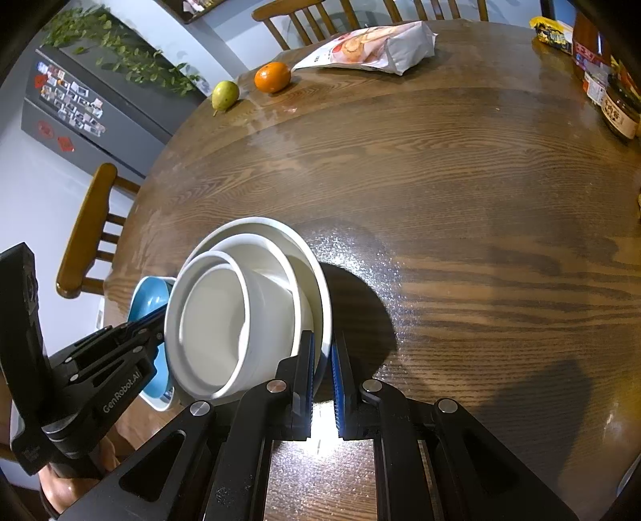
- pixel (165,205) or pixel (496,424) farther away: pixel (165,205)
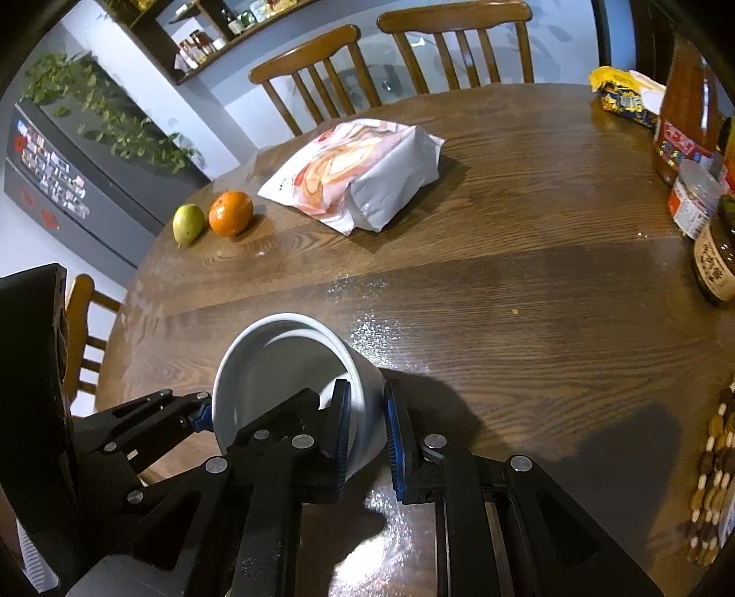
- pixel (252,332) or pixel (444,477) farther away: pixel (252,332)
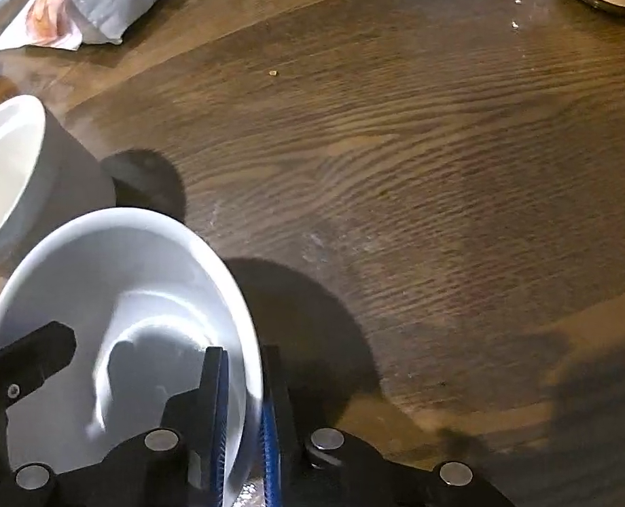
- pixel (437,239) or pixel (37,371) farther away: pixel (437,239)
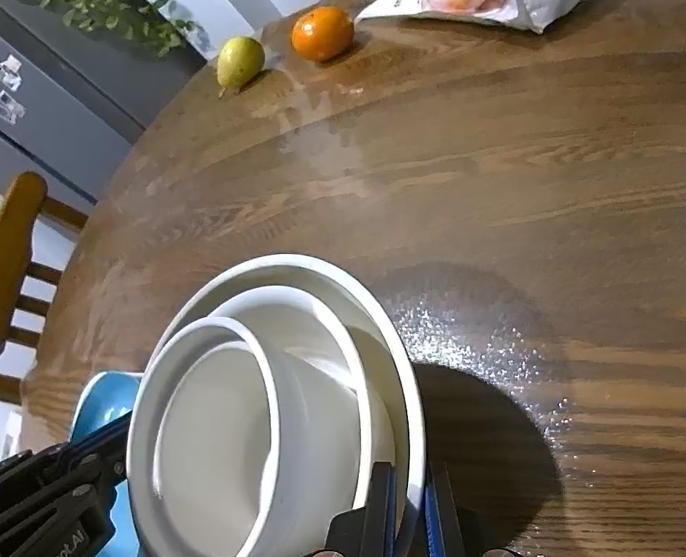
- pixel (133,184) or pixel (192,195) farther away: pixel (133,184)
